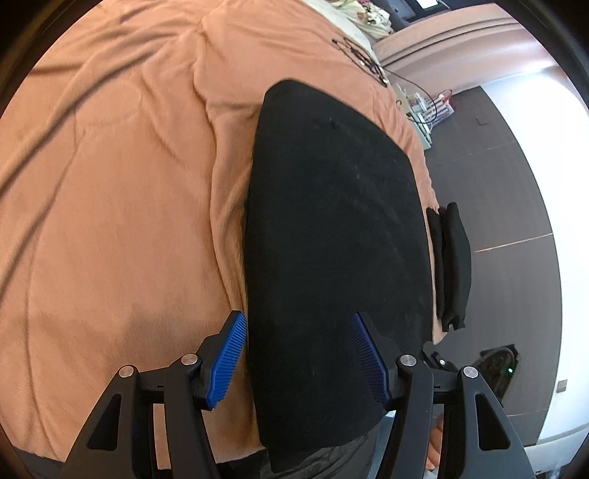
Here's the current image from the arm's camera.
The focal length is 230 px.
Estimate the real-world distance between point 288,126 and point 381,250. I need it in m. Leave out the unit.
0.136

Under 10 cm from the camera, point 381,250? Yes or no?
No.

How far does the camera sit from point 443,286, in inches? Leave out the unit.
18.7

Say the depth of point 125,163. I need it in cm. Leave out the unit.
10.5

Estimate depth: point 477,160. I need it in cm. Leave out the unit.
112.4

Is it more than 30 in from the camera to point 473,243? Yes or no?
Yes.

